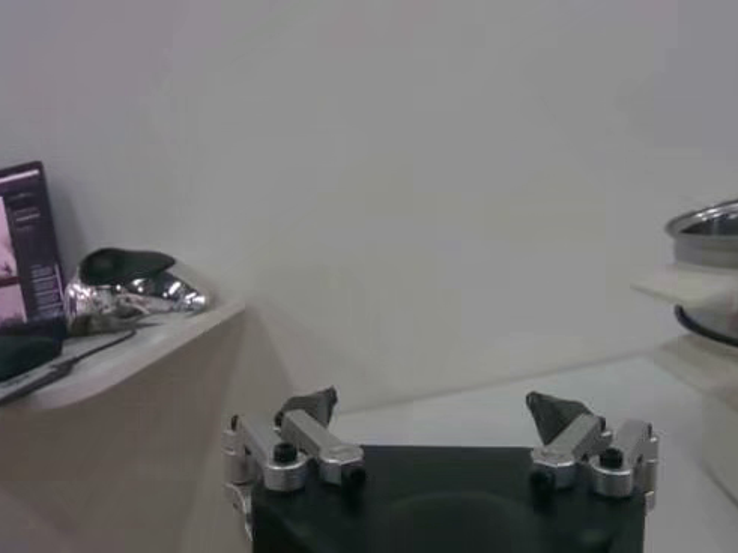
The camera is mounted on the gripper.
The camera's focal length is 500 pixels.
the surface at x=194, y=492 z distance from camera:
33.1 in
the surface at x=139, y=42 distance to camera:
28.5 in
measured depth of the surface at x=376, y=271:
28.4 in
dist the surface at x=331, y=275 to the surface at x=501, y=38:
15.8 in
